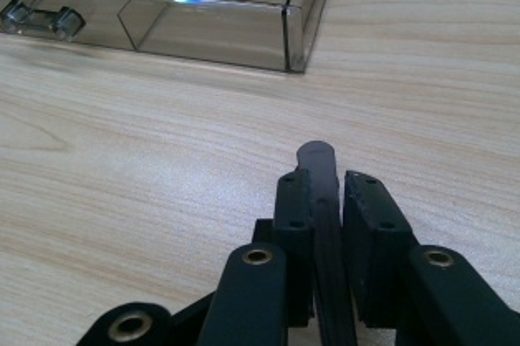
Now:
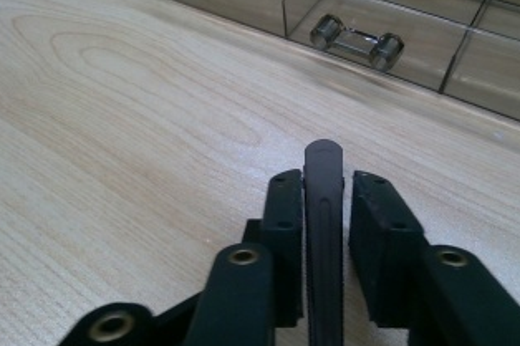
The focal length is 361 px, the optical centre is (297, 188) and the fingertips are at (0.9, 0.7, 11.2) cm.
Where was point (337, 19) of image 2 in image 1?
[21, 2]
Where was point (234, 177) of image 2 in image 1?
out of view
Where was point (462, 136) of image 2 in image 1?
[150, 81]
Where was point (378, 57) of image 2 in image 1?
[58, 29]
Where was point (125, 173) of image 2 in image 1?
out of view
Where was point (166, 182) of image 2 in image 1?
out of view
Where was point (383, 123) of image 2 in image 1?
[83, 85]
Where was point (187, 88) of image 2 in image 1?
out of view
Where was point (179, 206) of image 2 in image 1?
out of view
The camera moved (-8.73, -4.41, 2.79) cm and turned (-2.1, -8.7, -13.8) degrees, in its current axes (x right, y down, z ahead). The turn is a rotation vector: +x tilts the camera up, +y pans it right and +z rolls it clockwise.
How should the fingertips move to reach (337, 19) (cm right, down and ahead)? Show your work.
In image 1: (21, 2)
Lens distortion: small
With the camera's turn undone = (21, 2) rotated by (2.1, 8.7, 13.8) degrees = (142, -49)
Shift in x = 142 - 337 = -195 px
Pixels from centre = 142 - 297 = -155 px
Depth = (focal length * move right - pixels from centre * move ahead) / shift = (361 * (-8.73) - (-155) * 2.79) / (-195) = (-3151.53 - (-432.45)) / (-195) = -2719.08 / (-195) = 13.9 cm
Right of the camera = (x - centre x) * depth / focal length = (337 - 297) * 13.9 / 361 = 1.5 cm
Down from the camera = (y - centre y) * depth / focal length = (19 - 188) * 13.9 / 361 = -6.5 cm
Offset = (right, down, depth) - fingertips = (1.5, -6.5, 13.9) - (0.9, 0.7, 11.2) = (0.6, -7.2, 2.7) cm
If I closed now, would that point be between the fingertips? no
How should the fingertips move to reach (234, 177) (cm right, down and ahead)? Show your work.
In image 1: out of view, so can't triangulate
Depth ~ 12.7 cm
Right of the camera = (x - centre x) * depth / focal length = (234 - 297) * 12.7 / 361 = -2.2 cm
Down from the camera = (y - centre y) * depth / focal length = (177 - 188) * 12.7 / 361 = -0.4 cm
Offset = (right, down, depth) - fingertips = (-2.2, -0.4, 12.7) - (0.9, 0.7, 11.2) = (-3.1, -1.1, 1.5) cm
If I closed now, would that point be between the fingertips? no
